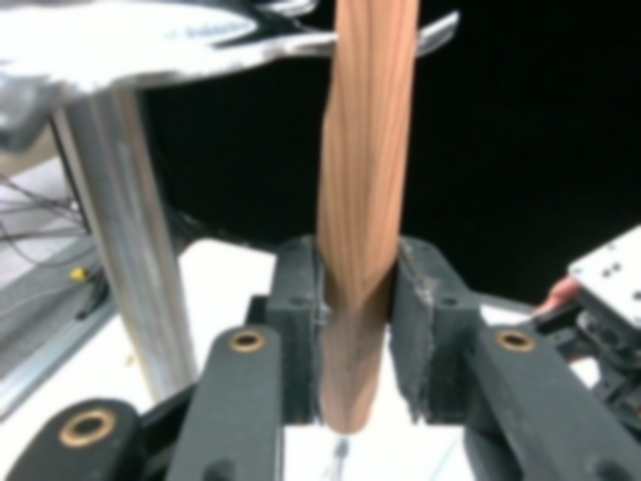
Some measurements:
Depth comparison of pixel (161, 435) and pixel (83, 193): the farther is pixel (83, 193).
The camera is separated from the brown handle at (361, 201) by 87mm.
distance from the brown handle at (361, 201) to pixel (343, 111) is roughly 18mm
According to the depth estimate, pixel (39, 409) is 472mm from the camera.
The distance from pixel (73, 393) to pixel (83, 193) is 490mm.
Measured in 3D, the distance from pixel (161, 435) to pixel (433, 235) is 1200mm.
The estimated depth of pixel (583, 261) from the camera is 268mm.
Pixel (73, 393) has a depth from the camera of 489mm.
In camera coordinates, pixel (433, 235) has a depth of 1215mm.
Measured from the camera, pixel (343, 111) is 82mm away.
